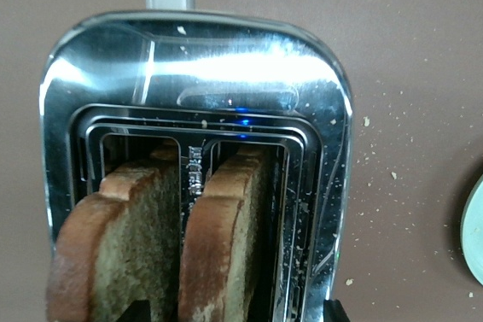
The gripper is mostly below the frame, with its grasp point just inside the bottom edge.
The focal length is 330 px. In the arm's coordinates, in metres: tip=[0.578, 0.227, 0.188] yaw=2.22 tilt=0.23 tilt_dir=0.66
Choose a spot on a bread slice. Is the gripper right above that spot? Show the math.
Bread slice: at (218, 270)
Going straight down, the gripper lands at: (237, 309)
Offset right in the picture ~ -0.003 m
Offset up in the picture ~ 0.040 m
Picture right, in the arm's axes = (cos(yaw), sin(yaw)) = (cos(2.22), sin(2.22)) = (-0.605, 0.797)
Picture up, in the arm's axes = (-sin(yaw), cos(yaw)) = (-0.797, -0.605)
Move = offset right * picture right + offset up * picture up = -0.003 * (-0.605, 0.797) + 0.040 * (-0.797, -0.605) = (-0.030, -0.027) m
Target = tip + move = (0.578, 0.227) + (-0.030, -0.027) = (0.548, 0.200) m
Length of the move = sqrt((-0.030)**2 + (-0.027)**2) = 0.040 m
Lined up (within 0.02 m)? 0.040 >= 0.02, so no
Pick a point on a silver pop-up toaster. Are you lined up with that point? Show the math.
Silver pop-up toaster: at (210, 83)
Going straight down, the gripper lands at: (237, 309)
Offset right in the picture ~ -0.008 m
Offset up in the picture ~ 0.107 m
Picture right, in the arm's axes = (cos(yaw), sin(yaw)) = (cos(2.22), sin(2.22)) = (-0.605, 0.797)
Picture up, in the arm's axes = (-sin(yaw), cos(yaw)) = (-0.797, -0.605)
Move = offset right * picture right + offset up * picture up = -0.008 * (-0.605, 0.797) + 0.107 * (-0.797, -0.605) = (-0.080, -0.071) m
Target = tip + move = (0.578, 0.227) + (-0.080, -0.071) = (0.498, 0.156) m
Length of the move = sqrt((-0.080)**2 + (-0.071)**2) = 0.107 m
Lined up (within 0.02 m)? 0.107 >= 0.02, so no
